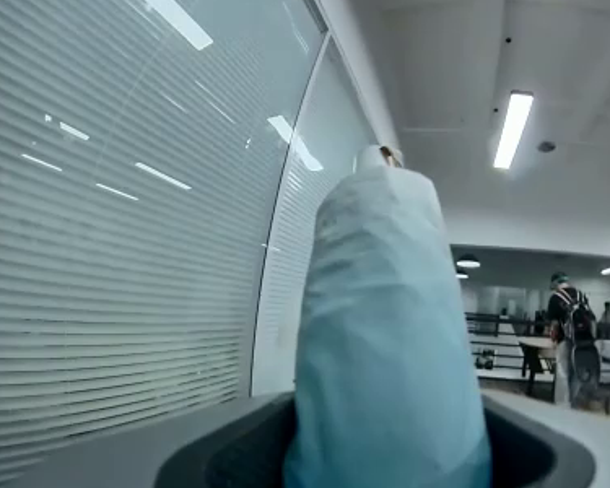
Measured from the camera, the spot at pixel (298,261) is 1.0 meters away.
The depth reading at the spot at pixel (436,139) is 3.2 meters.
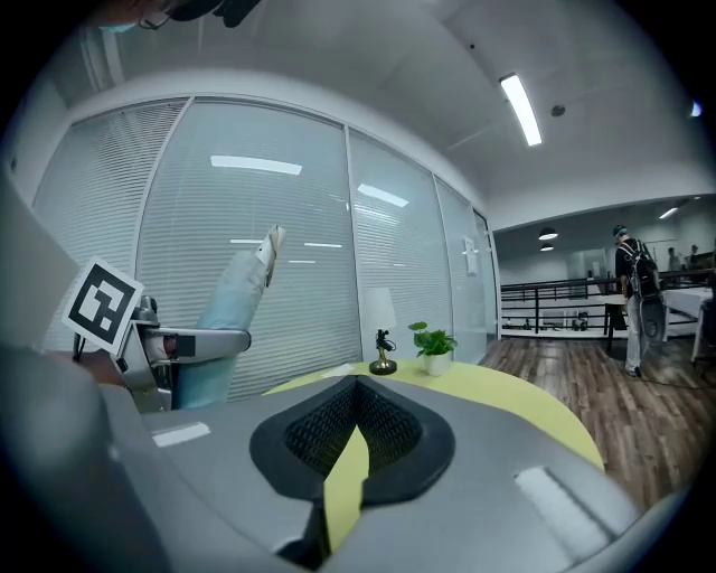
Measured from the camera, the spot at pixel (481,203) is 2.5 meters away.
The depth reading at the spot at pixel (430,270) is 1.4 meters.
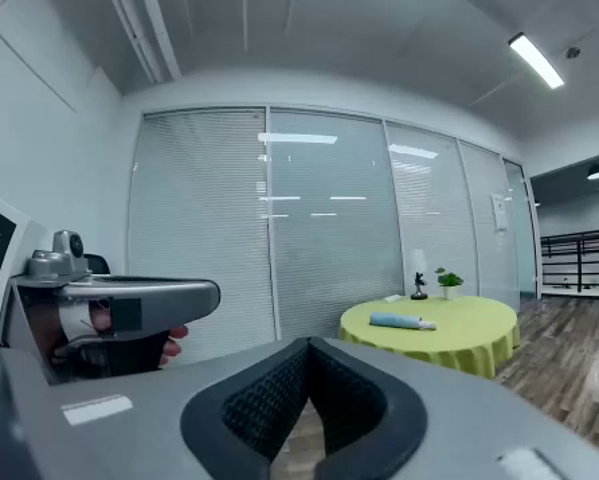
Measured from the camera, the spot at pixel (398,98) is 1.8 meters away.
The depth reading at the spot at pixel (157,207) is 1.3 meters.
